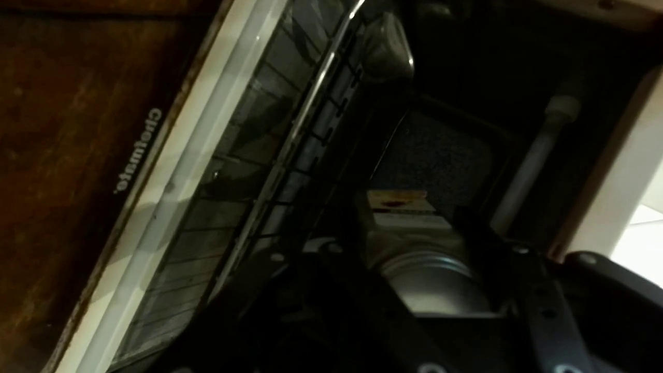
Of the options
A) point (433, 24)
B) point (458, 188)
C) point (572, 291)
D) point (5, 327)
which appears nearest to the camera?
point (572, 291)

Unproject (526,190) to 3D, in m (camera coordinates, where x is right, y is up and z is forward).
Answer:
(0.117, -0.002, 0.233)

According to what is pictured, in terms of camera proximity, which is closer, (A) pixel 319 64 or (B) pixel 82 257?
(B) pixel 82 257

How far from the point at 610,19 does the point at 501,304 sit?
4.74 inches

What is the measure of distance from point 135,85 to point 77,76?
2.6 centimetres

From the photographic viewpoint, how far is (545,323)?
0.274 feet

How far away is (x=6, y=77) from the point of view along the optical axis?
0.428ft

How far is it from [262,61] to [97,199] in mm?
111

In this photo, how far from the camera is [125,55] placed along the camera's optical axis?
0.163m

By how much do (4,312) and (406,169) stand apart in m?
0.326

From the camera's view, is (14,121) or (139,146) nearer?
(14,121)

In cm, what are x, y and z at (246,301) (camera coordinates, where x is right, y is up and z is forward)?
(-2.2, -2.9, 9.7)

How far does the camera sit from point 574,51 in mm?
178

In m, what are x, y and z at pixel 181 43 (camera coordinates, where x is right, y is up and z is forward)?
(-0.075, 0.071, 0.186)

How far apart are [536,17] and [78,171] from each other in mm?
214

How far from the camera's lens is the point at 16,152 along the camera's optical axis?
145 mm

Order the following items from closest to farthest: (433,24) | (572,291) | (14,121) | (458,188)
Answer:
(572,291)
(14,121)
(433,24)
(458,188)

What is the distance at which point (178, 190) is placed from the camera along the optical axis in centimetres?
19.2

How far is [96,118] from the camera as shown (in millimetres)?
166

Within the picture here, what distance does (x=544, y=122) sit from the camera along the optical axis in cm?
23.7

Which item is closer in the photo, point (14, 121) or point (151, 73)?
point (14, 121)

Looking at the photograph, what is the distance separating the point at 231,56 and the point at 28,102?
8.2 centimetres

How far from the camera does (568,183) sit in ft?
0.565
